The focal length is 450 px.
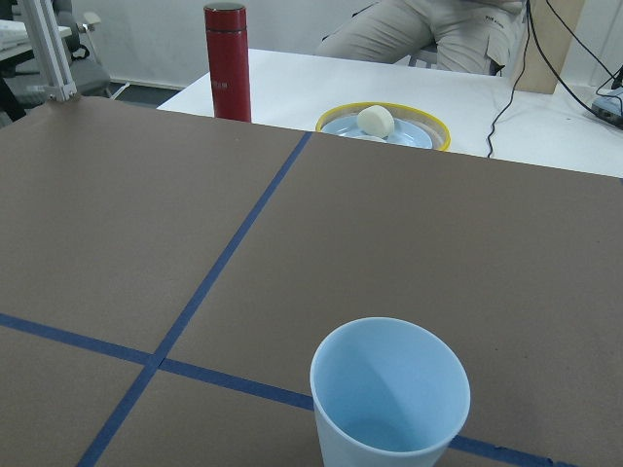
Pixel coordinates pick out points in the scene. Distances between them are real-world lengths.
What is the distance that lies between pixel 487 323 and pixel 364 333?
0.517 ft

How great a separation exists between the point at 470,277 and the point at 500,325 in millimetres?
55

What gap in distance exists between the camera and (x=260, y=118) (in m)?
0.919

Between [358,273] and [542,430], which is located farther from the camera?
[358,273]

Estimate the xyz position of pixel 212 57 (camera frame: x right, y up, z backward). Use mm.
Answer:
(-156, 280, -712)

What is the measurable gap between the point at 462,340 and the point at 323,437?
6.55 inches

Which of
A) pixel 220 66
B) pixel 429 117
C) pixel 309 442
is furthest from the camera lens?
pixel 429 117

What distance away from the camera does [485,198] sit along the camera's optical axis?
504 millimetres

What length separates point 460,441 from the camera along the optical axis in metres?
0.286

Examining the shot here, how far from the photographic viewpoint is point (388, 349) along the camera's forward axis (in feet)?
0.845

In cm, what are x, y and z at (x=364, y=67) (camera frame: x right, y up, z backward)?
(13.8, 43.5, -117.1)

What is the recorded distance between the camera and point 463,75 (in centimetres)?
114.5

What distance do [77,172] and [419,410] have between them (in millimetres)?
469

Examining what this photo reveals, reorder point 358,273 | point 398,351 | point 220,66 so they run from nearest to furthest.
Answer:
point 398,351 → point 358,273 → point 220,66

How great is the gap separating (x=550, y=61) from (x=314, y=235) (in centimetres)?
87.1

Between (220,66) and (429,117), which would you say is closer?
(220,66)

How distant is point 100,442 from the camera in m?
0.278

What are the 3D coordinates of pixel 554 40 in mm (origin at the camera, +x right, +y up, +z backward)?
(535, 430, -990)

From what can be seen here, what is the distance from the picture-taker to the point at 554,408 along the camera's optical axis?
304 millimetres

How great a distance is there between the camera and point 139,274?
15.68 inches

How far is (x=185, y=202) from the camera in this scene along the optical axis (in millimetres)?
489

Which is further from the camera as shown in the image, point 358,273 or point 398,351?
point 358,273

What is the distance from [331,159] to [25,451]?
0.425 m
